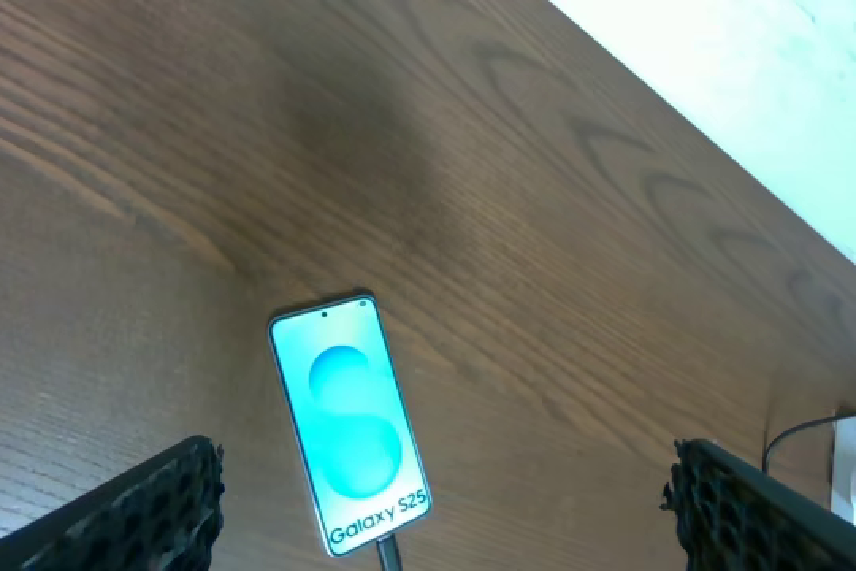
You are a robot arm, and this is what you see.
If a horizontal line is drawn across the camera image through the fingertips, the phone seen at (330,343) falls above it.
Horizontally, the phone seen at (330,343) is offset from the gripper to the left.
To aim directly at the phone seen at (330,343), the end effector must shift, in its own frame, down.
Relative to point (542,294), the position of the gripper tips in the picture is lower.
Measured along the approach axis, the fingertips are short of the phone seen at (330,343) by 0.197 m.
